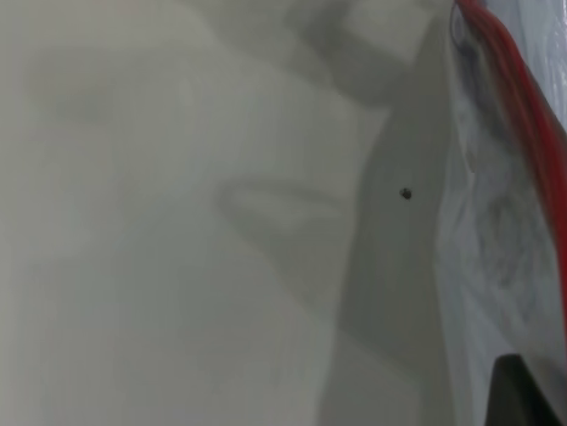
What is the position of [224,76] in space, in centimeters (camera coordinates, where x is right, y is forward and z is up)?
(-2.5, 31.5, 5.8)

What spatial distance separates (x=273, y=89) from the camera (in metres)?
0.314

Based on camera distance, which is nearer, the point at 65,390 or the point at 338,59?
the point at 65,390

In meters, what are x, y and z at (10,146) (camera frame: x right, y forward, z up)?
(-0.107, 0.294, 0.026)

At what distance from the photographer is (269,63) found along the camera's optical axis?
0.319 m

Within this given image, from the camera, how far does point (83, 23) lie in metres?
0.321

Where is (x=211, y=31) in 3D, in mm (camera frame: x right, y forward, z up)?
(-31, 324, 78)

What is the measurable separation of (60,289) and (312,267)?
0.093 m

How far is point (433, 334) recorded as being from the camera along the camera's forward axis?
0.889 ft

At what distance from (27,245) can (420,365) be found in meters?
0.151

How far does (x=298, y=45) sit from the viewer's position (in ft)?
1.065

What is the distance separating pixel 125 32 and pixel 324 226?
0.121m

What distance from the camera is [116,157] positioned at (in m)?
0.295

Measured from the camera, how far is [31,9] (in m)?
0.322

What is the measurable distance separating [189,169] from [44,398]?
3.99 inches

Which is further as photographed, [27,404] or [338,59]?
[338,59]

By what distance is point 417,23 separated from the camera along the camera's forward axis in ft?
1.095

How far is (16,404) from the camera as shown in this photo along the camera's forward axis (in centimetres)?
25.3

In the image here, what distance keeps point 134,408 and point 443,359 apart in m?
0.110

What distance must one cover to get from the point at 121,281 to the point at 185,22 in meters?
0.120

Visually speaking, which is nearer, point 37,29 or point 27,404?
point 27,404
